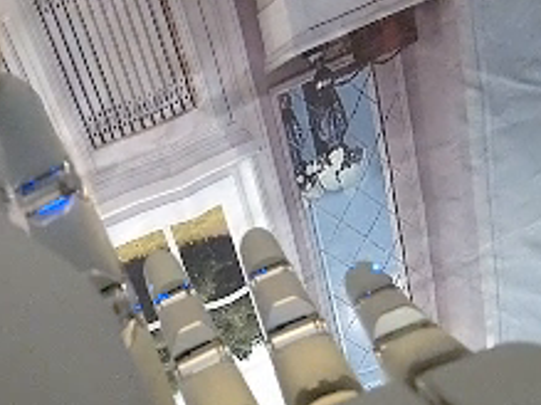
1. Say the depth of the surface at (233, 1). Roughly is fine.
67 cm
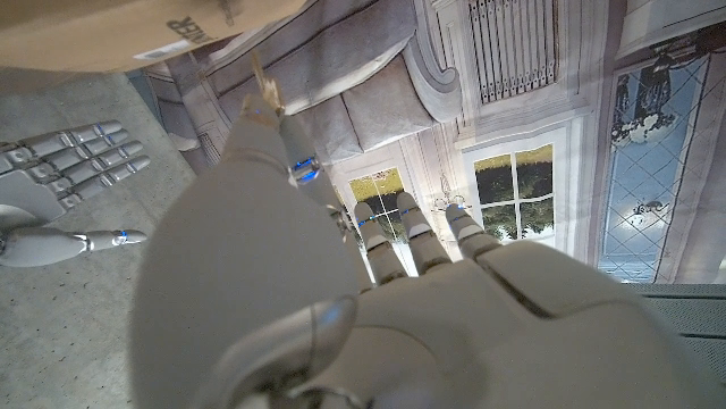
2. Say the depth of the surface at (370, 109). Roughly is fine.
62 cm
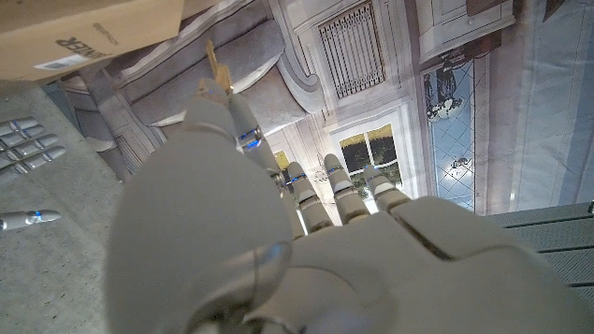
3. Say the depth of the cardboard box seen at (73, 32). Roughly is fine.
14 cm
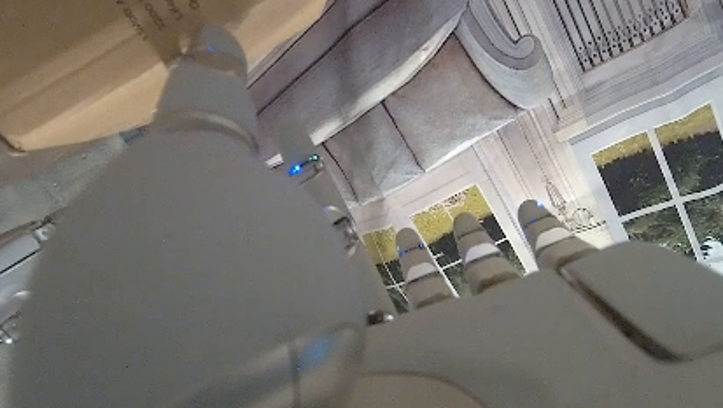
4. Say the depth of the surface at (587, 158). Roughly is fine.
63 cm
